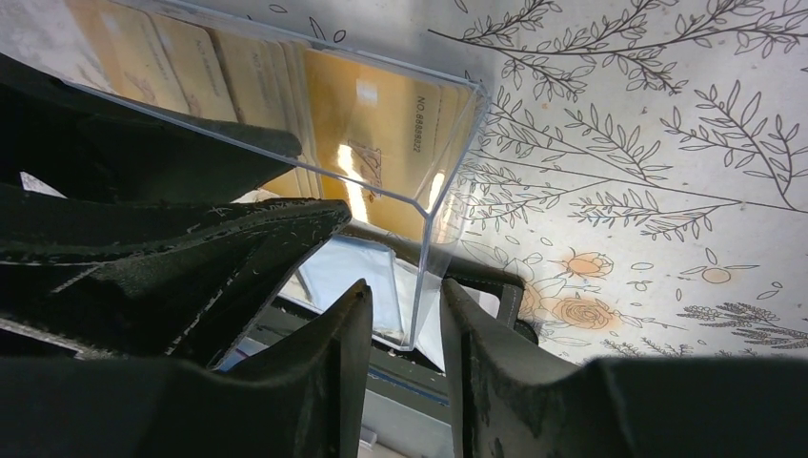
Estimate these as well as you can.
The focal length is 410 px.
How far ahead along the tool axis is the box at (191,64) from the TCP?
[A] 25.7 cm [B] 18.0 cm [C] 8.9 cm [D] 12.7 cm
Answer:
[C]
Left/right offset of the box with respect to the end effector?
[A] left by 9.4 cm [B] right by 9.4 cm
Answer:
[A]
